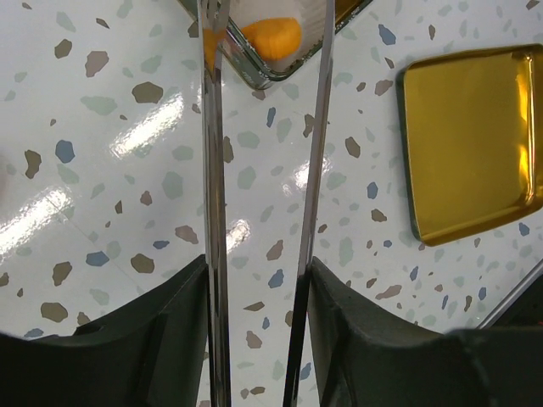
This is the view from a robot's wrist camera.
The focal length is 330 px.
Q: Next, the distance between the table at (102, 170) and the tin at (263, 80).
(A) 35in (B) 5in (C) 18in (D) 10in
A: (B) 5in
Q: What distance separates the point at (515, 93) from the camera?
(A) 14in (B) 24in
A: (A) 14in
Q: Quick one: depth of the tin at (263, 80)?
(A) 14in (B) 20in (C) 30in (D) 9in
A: (D) 9in
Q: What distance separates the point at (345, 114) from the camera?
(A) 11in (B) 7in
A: (A) 11in
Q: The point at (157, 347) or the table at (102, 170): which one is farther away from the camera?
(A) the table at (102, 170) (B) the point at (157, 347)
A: (A) the table at (102, 170)
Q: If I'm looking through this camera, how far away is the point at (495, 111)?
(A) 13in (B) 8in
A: (A) 13in
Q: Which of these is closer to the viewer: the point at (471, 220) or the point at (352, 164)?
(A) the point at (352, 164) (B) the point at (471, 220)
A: (A) the point at (352, 164)
